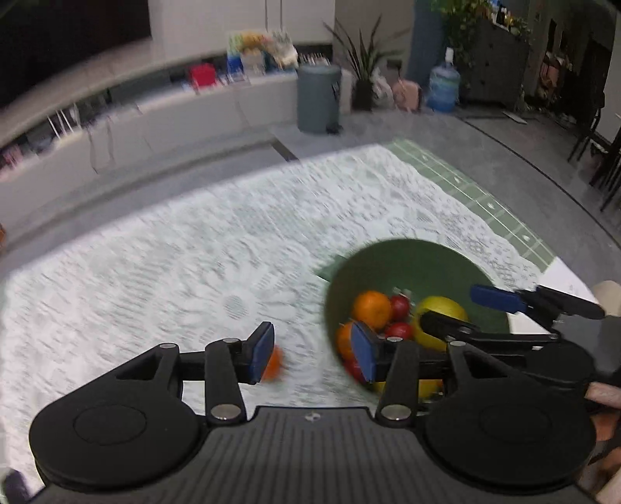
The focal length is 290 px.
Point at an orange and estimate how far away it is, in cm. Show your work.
Position in the image: (372, 307)
Edge pixels: (355, 299), (390, 318)
Size in the image = √((390 − 355)² + (318 − 299)²) = 40 px
Actual size ≈ 4.5 cm
Depth = focal length × actual size ÷ size in the image = 290 × 4.5 ÷ 40 = 32.6 cm
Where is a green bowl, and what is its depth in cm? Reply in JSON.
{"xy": [425, 268], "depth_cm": 32.9}
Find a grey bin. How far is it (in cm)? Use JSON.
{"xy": [318, 81], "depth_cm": 134.3}
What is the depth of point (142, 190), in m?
1.218
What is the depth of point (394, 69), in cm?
198.8
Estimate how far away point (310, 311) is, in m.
0.346
